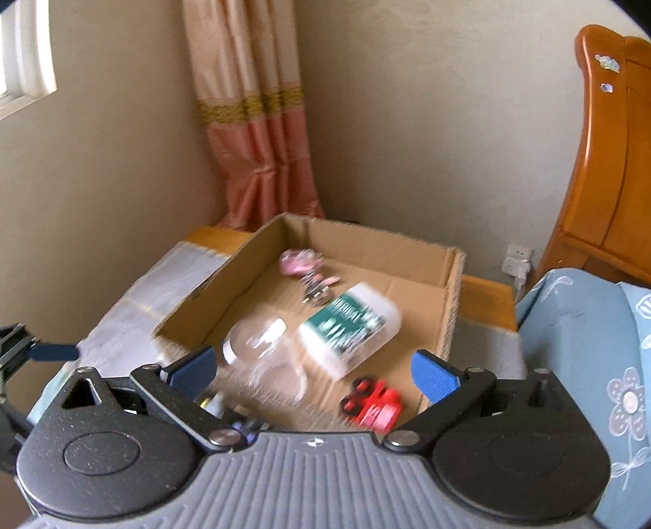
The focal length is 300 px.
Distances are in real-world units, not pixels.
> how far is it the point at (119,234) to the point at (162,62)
Estimated: 0.410 m.
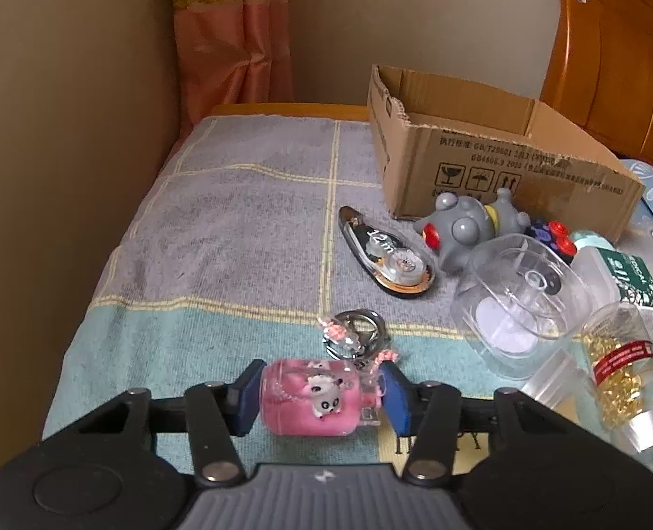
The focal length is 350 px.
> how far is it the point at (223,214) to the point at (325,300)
Estimated: 0.106 m.
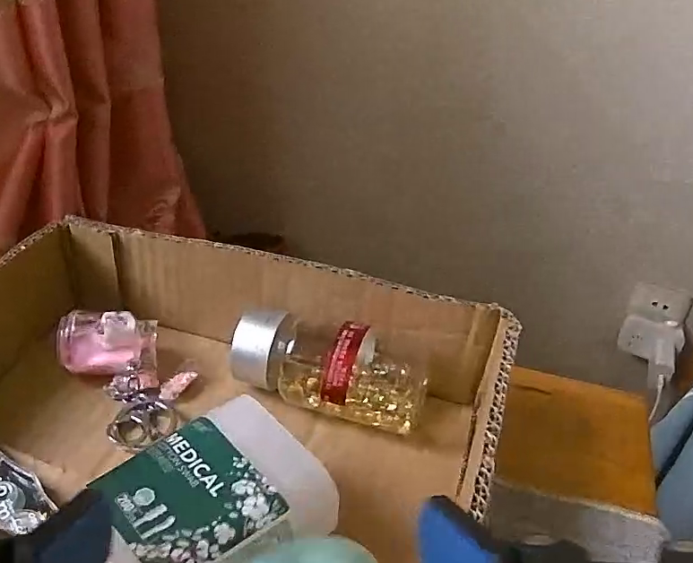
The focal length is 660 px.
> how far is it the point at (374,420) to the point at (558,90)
Estimated: 0.578 m.
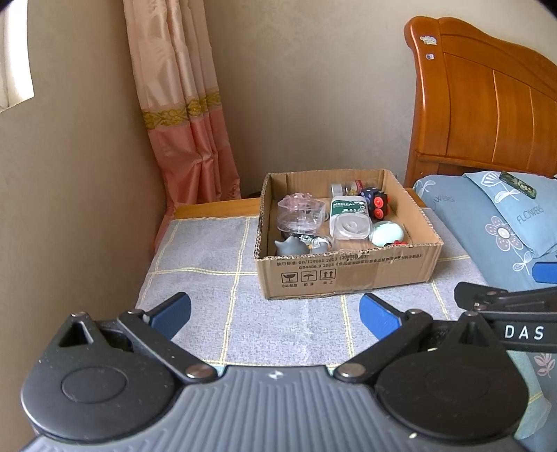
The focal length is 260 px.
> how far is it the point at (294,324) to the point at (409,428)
Estimated: 0.288 m.
